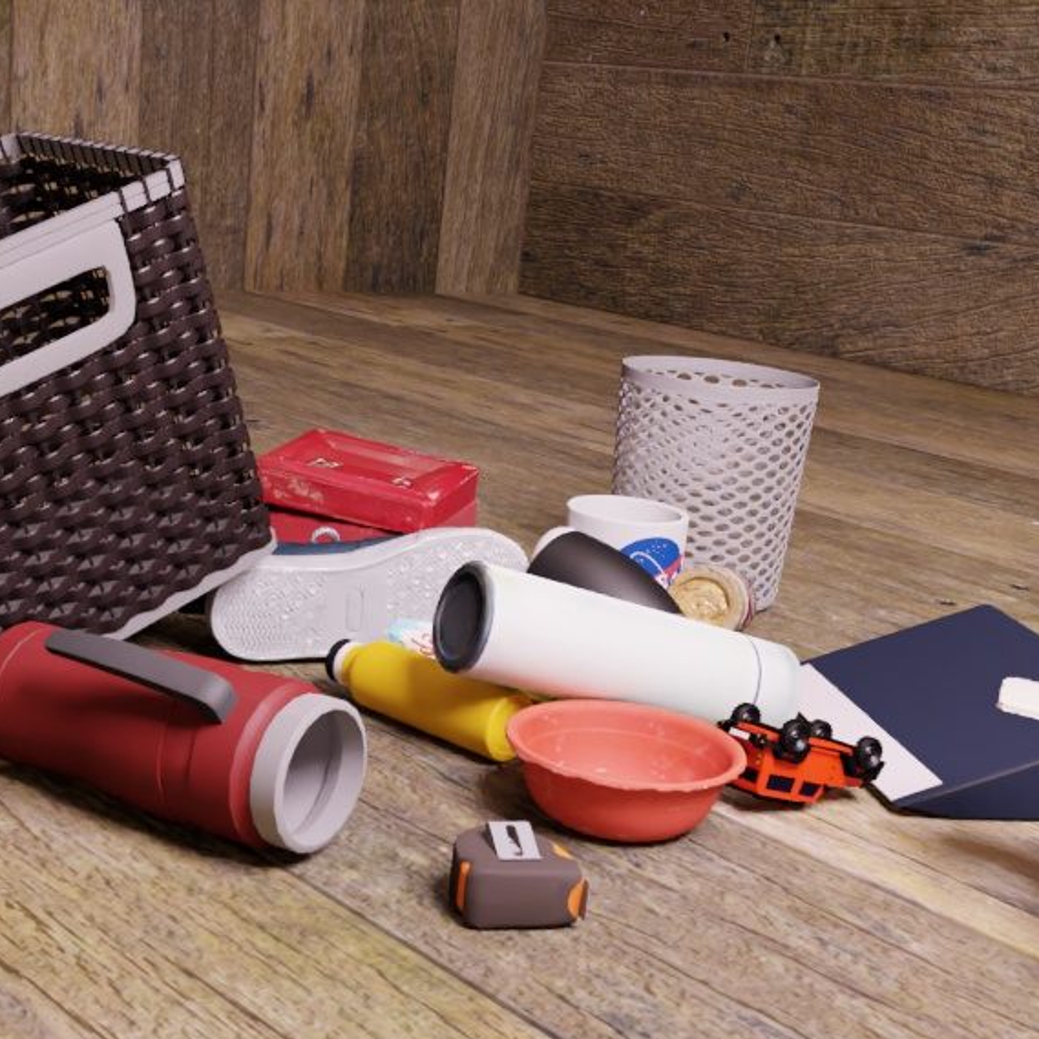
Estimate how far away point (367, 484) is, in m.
1.298
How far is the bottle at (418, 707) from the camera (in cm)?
101.0
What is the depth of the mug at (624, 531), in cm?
125.2
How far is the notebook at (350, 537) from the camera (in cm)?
144.3
